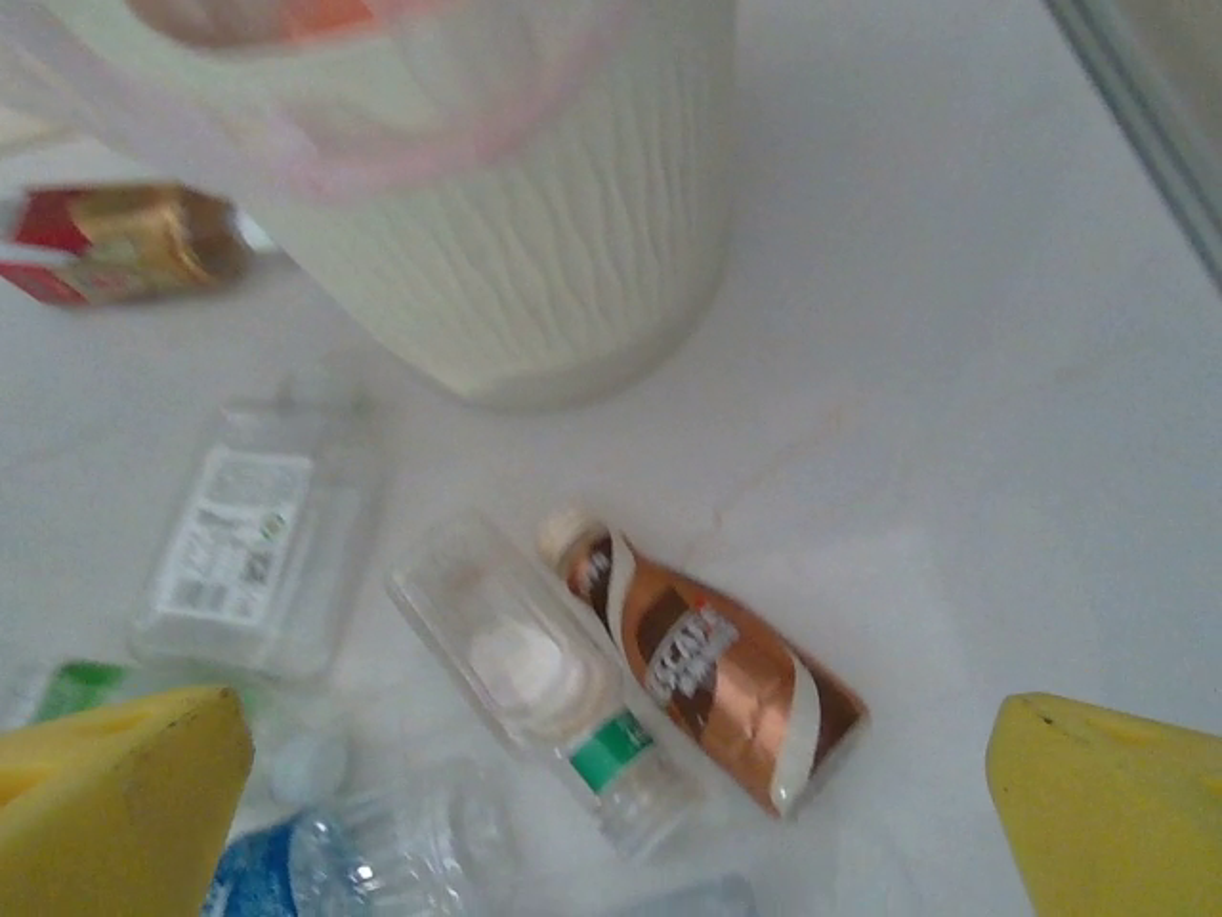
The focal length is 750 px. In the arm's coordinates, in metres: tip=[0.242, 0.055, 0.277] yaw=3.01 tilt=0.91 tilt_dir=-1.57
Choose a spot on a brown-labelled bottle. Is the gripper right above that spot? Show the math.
Brown-labelled bottle: at (718, 669)
Going straight down, the gripper lands at: (713, 780)
Error right in the picture ≈ 0.006 m
Error up in the picture ≈ 0.038 m
Picture right, in the arm's axes = (cos(yaw), sin(yaw)) = (cos(3.01), sin(3.01)) = (-0.991, 0.131)
Picture up, in the arm's axes = (-sin(yaw), cos(yaw)) = (-0.131, -0.991)
Move = error right × picture right + error up × picture up = 0.006 × (-0.991, 0.131) + 0.038 × (-0.131, -0.991) = (-0.011, -0.037) m
New position = tip + move = (0.242, 0.055) + (-0.011, -0.037) = (0.231, 0.018) m
Length of the move = √((-0.011)² + (-0.037)²) = 0.039 m
Lined up (within 0.02 m)? 0.039 ≥ 0.02, so no
